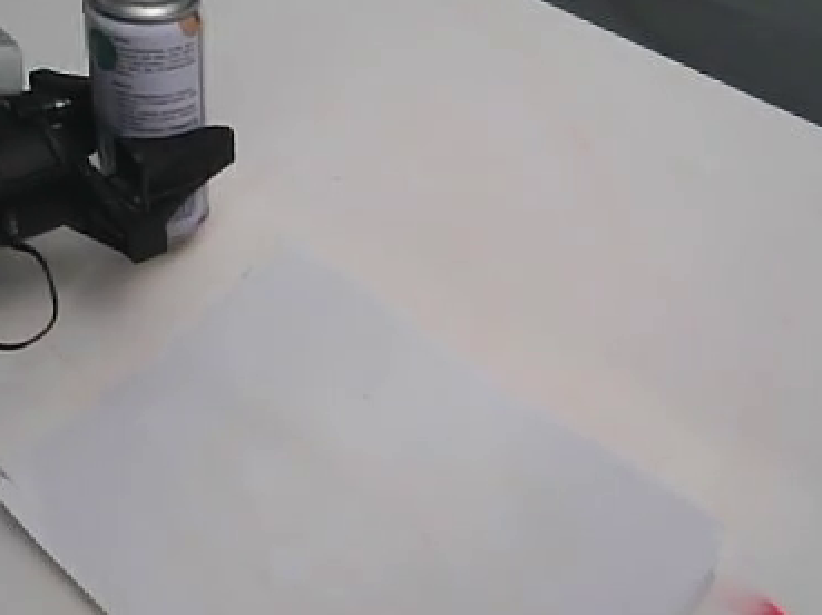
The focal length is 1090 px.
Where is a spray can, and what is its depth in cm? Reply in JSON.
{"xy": [141, 21], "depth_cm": 53.8}
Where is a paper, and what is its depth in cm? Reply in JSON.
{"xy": [310, 484], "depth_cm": 56.7}
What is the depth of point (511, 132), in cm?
70.9
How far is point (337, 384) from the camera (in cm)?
60.2
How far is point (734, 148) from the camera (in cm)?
67.9
